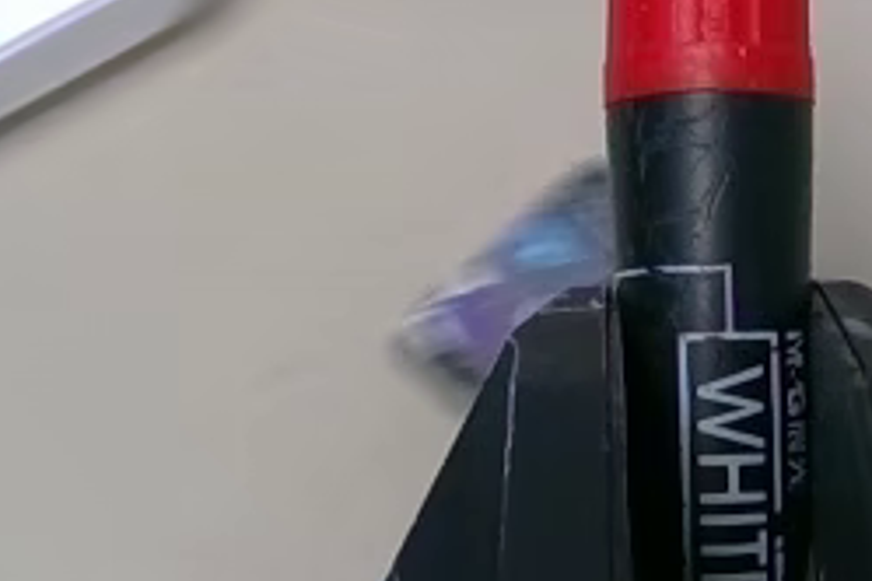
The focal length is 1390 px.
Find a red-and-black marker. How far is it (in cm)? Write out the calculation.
Position in the image: (709, 78)
Edge pixels: (620, 319), (802, 317)
Size in the image = √((802 - 620)² + (319 - 317)²) = 182 px
Actual size ≈ 1.5 cm
Distance from the camera = focal length × actual size / size in the image = 1390 × 1.5 / 182 = 11.5 cm
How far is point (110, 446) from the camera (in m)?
0.211
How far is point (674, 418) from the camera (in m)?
0.109
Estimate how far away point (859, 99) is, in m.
0.236
